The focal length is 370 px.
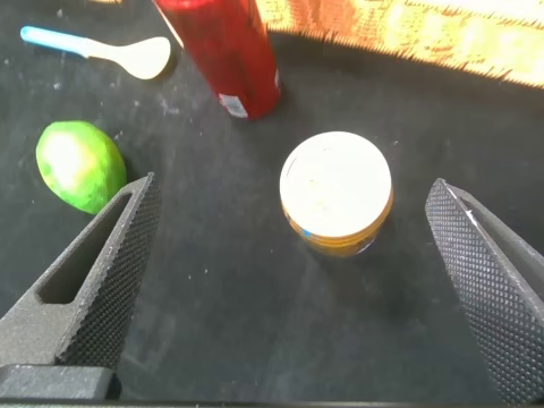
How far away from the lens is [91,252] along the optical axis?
0.090 metres

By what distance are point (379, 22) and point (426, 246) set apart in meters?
0.171

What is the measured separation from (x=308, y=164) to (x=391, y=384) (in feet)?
0.537

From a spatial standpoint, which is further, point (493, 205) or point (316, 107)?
point (316, 107)

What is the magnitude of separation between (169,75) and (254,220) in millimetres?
167

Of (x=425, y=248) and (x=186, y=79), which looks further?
(x=186, y=79)

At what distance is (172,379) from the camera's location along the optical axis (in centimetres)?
28.3

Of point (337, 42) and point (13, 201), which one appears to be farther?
point (13, 201)

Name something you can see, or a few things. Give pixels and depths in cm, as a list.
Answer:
- red can (220, 51): 23.0 cm
- gold can (337, 189): 19.9 cm

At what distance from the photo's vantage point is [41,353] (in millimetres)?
64

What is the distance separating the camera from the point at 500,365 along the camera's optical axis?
3.44 inches

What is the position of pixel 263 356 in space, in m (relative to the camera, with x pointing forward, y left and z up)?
(0.272, 0.006, -0.113)

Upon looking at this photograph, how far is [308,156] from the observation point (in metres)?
0.206

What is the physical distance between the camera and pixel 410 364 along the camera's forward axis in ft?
0.821

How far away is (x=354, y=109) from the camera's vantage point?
0.303 meters

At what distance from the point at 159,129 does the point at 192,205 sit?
8.2 cm

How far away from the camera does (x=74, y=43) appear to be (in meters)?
0.371

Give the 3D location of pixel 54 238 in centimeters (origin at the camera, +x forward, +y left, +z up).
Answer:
(33.5, 20.1, -3.2)
